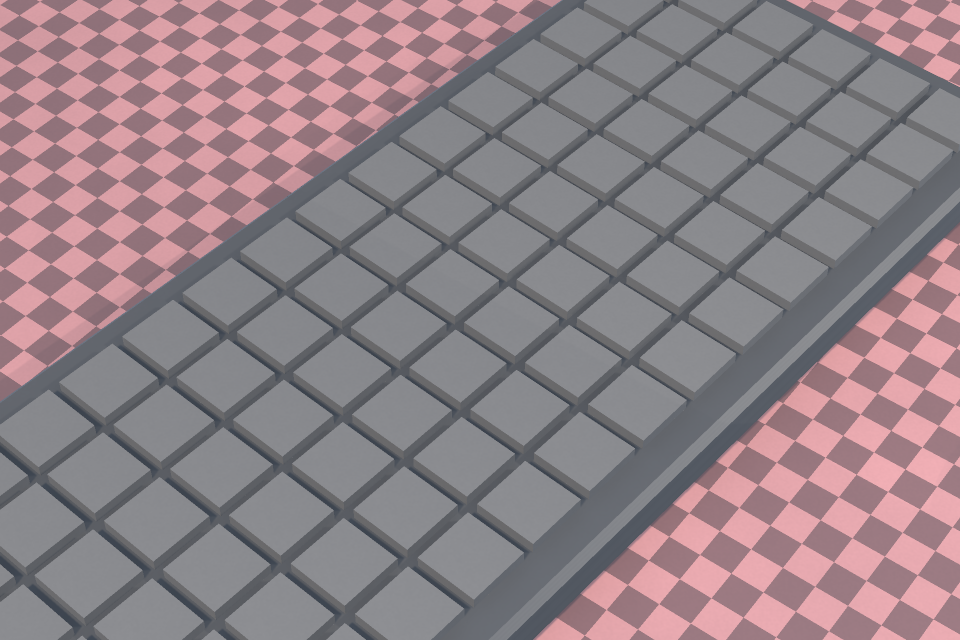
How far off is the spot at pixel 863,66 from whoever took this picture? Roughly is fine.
approximately 506 mm

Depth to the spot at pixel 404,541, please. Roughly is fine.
approximately 393 mm

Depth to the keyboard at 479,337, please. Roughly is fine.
approximately 436 mm

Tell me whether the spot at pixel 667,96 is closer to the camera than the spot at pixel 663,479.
no

